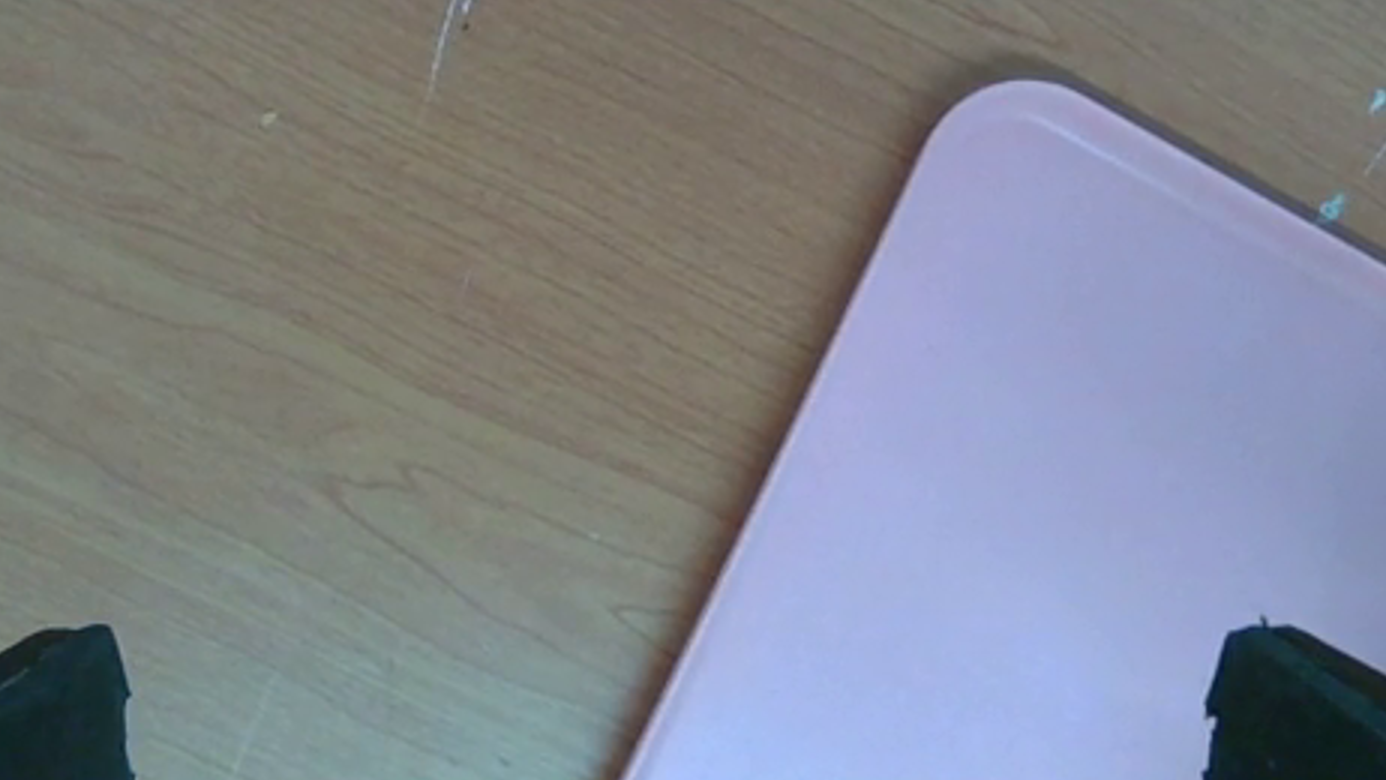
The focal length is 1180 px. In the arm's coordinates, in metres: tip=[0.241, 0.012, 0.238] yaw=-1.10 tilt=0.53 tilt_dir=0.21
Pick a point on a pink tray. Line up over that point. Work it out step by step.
Pink tray: pixel (1123, 421)
Spot straight below the gripper: (548, 469)
Error right in the picture ≈ 0.166 m
Error up in the picture ≈ 0.011 m
Picture right, in the arm's axes = (cos(yaw), sin(yaw)) = (cos(-1.10), sin(-1.10)) = (0.454, -0.891)
Picture up, in the arm's axes = (-sin(yaw), cos(yaw)) = (0.891, 0.454)
Move = error right × picture right + error up × picture up = 0.166 × (0.454, -0.891) + 0.011 × (0.891, 0.454) = (0.085, -0.143) m
Goal = tip + move = (0.241, 0.012) + (0.085, -0.143) = (0.326, -0.131) m
Length of the move = √(0.085² + (-0.143)²) = 0.166 m
Lined up already (within 0.02 m)? 0.166 ≥ 0.02, so no
